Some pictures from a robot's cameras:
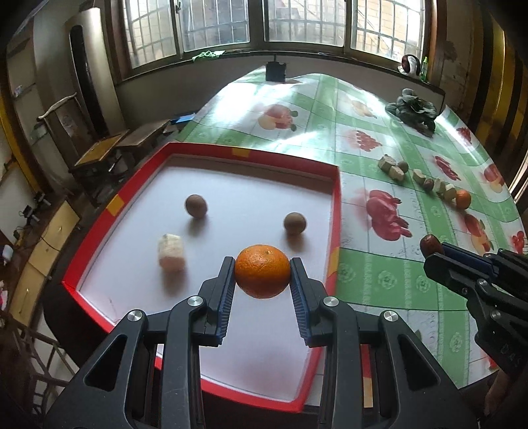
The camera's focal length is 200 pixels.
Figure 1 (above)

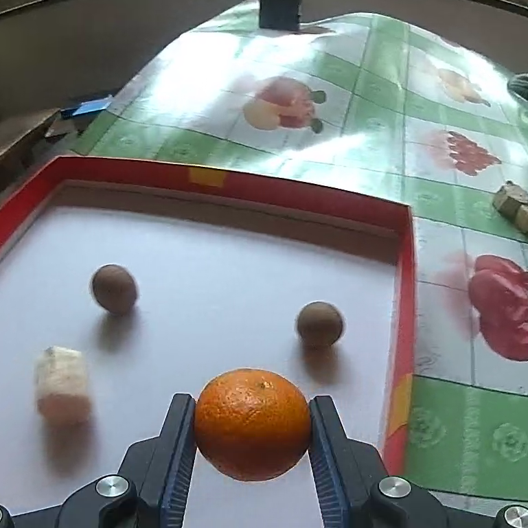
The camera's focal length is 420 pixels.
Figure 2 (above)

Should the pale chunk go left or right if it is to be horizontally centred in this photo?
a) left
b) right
b
